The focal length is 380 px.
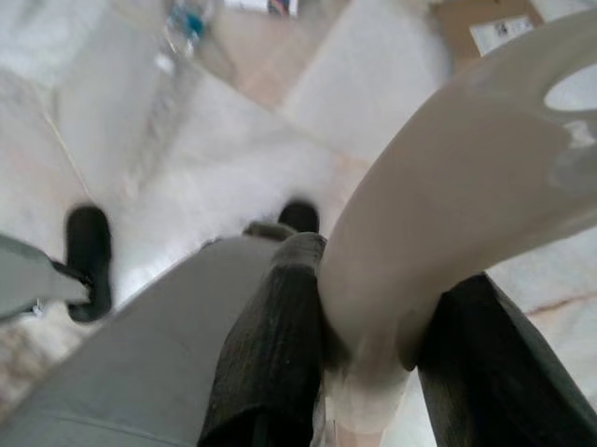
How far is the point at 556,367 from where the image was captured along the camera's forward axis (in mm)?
63

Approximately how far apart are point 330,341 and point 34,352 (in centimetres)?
79.6

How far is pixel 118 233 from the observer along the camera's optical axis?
0.649 m

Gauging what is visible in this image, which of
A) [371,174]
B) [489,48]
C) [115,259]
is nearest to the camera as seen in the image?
[371,174]

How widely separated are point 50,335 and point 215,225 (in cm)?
35.6

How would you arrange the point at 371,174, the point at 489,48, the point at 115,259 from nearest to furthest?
the point at 371,174 → the point at 489,48 → the point at 115,259

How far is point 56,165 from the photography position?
0.637 metres

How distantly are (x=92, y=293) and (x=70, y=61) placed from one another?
0.388m

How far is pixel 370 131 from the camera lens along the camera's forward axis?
630mm

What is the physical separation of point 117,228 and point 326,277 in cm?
66.4

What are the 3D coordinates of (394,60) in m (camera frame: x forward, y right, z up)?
(0.618, 0.159, 0.261)

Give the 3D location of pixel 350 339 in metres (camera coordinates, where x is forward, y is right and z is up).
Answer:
(0.066, 0.009, -0.021)

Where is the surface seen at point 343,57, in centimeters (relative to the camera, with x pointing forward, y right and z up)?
(61.8, 7.5, 26.5)

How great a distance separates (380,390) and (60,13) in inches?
30.40

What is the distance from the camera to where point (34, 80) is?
2.053 ft

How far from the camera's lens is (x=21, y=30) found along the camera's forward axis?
24.41 inches

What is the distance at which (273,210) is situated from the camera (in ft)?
2.117

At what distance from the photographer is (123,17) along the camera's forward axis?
2.012 ft

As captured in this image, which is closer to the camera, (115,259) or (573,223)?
(573,223)

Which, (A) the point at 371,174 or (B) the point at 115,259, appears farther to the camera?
(B) the point at 115,259

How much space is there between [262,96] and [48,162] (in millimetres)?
384

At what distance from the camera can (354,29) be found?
0.613 meters
